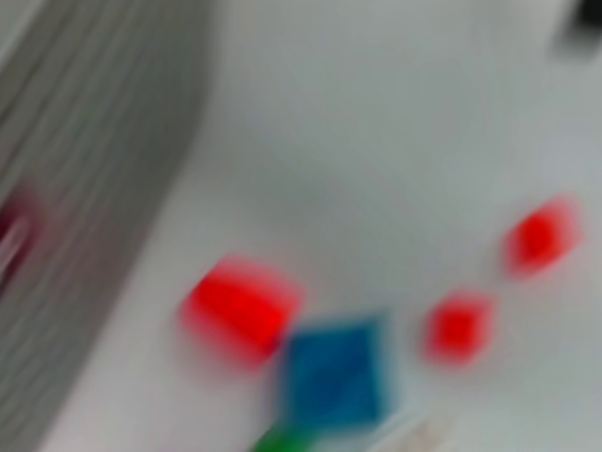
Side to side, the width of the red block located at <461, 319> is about 0.021 m.
